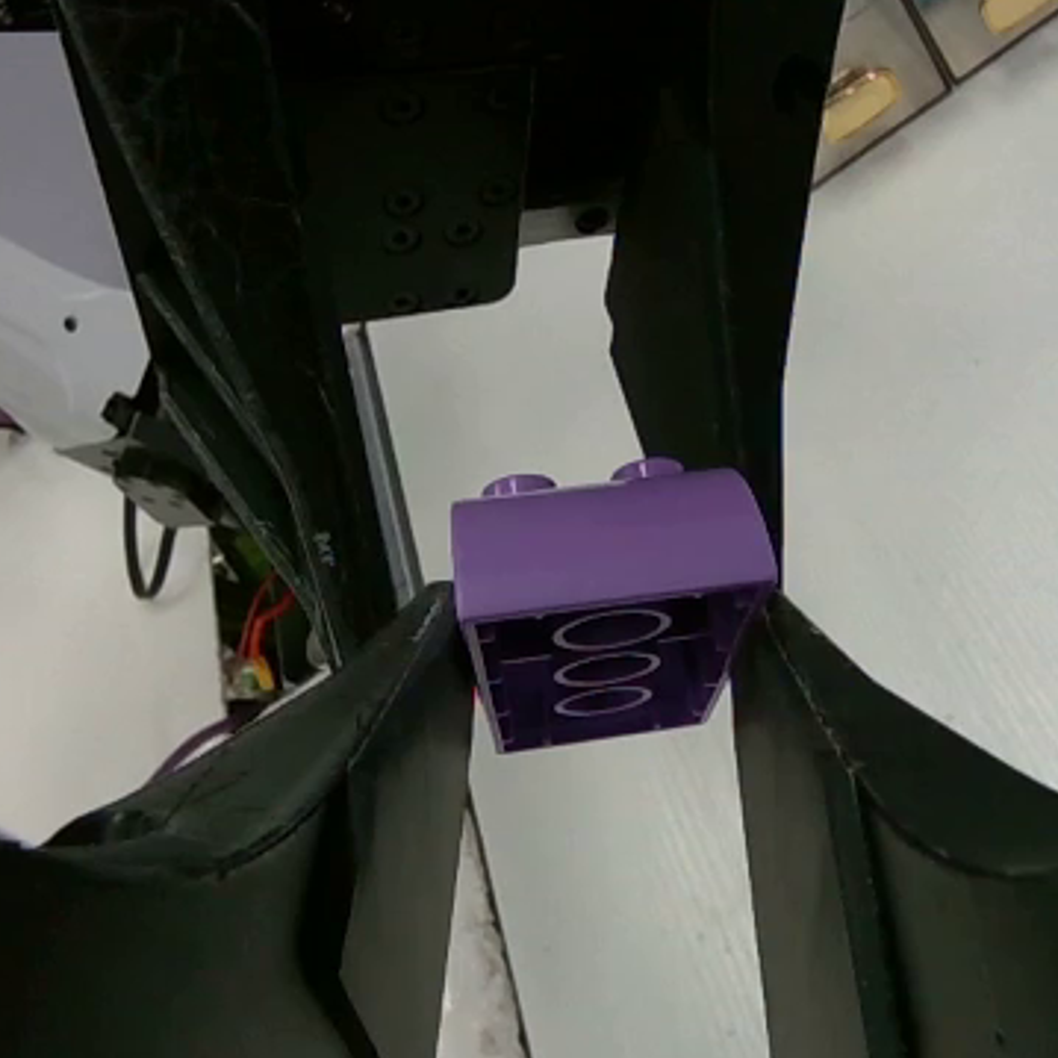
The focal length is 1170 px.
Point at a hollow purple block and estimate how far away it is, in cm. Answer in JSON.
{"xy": [608, 599], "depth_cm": 11.4}
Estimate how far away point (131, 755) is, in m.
0.622
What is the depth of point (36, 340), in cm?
45.7
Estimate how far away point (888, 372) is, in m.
0.463
